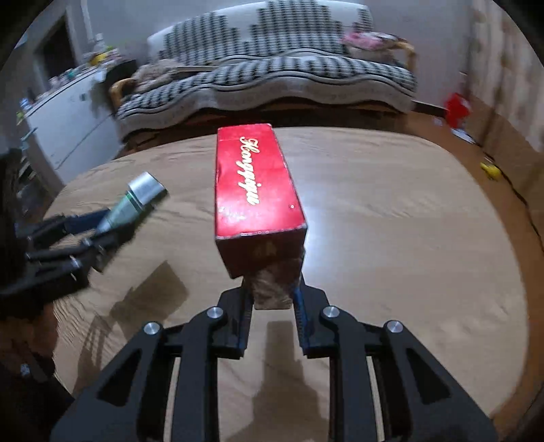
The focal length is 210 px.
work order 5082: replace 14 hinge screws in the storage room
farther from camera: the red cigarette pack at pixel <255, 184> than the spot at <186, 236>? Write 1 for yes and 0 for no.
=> 0
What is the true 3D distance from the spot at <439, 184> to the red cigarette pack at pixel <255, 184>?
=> 33.9 cm
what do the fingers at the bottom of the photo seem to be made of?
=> black plastic, by the look of it
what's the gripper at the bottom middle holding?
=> a small red box
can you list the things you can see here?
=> there's a red box, two black grippers, a silvery-green object in the left one, a big pale table, and a sofa with patterned cushions.
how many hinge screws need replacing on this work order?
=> the work order says 14 hinge screws need replacing.
